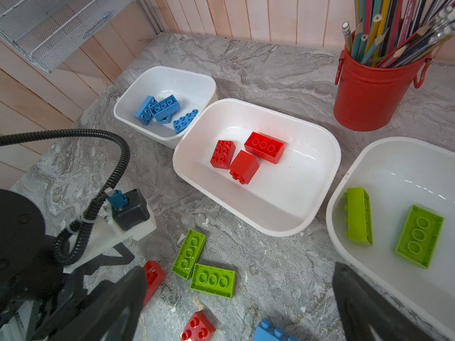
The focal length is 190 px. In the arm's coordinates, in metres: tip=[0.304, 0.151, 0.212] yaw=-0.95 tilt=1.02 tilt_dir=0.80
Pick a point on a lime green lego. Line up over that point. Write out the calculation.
Lime green lego: at (419, 236)
Spot straight below the gripper: (280, 285)
Gap right in the image ≈ 0.175 m
Gap up in the image ≈ 0.051 m
Image right, in the arm's axes = (cos(yaw), sin(yaw)) = (cos(-0.95), sin(-0.95)) = (0.582, -0.813)
Image up, in the arm's axes = (-sin(yaw), cos(yaw)) = (0.813, 0.582)
Move = gap right × image right + gap up × image up = 0.175 × (0.582, -0.813) + 0.051 × (0.813, 0.582) = (0.143, -0.113) m
New position = tip + move = (0.304, 0.151) + (0.143, -0.113) = (0.447, 0.038) m
Distance to move = √(0.143² + (-0.113)²) = 0.182 m
Lined up to begin with (within 0.02 m)? 0.182 ≥ 0.02, so no
